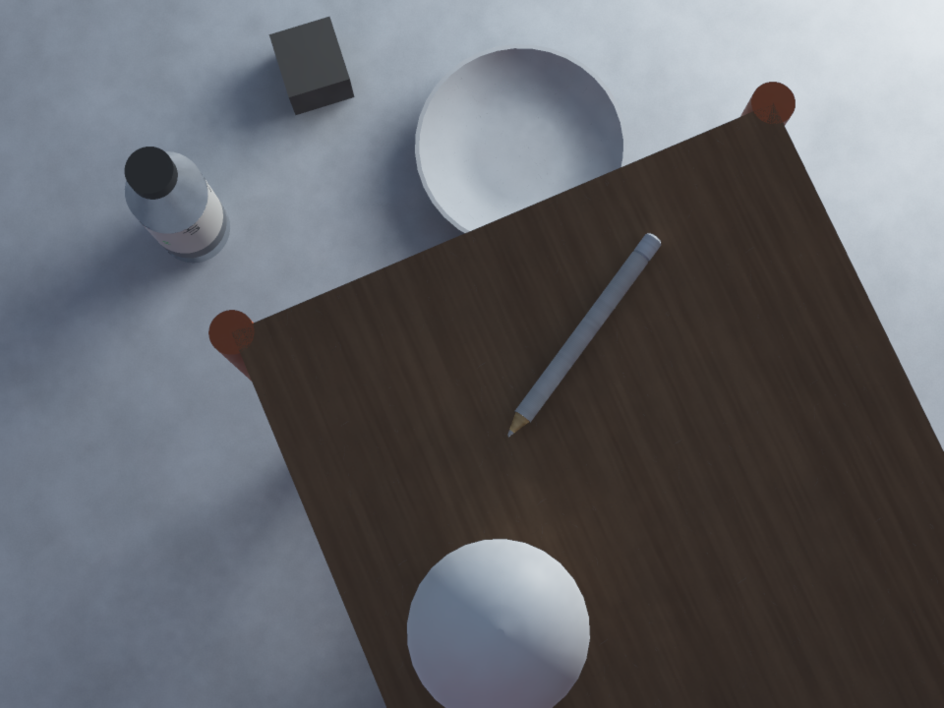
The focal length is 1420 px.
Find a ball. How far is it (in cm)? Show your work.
Position in the image: (498, 627)
Opposite edges: (407, 623), (588, 623)
Span in pixels = 588 − 407 = 181 px
True span ≈ 6.5 cm
Depth = focal length × true span / span in pixels = 1420 × 6.5 / 181 = 51.0 cm
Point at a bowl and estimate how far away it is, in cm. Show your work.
Position in the image: (514, 133)
Opposite edges: (416, 166), (606, 86)
Span in pixels = √((606 − 416)² + (166 − 86)²) = 206 px
True span ≈ 14.4 cm
Depth = focal length × true span / span in pixels = 1420 × 14.4 / 206 = 99.3 cm
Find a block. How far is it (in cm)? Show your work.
Position in the image: (312, 65)
Opposite edges: (299, 26), (324, 105)
Span in pixels = √((324 − 299)² + (105 − 26)²) = 83 px
True span ≈ 5.7 cm
Depth = focal length × true span / span in pixels = 1420 × 5.7 / 83 = 97.5 cm
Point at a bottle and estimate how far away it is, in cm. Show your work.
Position in the image: (175, 204)
Opposite edges: (147, 228), (204, 177)
Span in pixels = √((204 − 147)² + (228 − 177)²) = 76 px
True span ≈ 4.9 cm
Depth = focal length × true span / span in pixels = 1420 × 4.9 / 76 = 91.6 cm
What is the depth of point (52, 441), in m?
0.985
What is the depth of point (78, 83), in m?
1.026
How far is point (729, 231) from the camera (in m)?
0.579
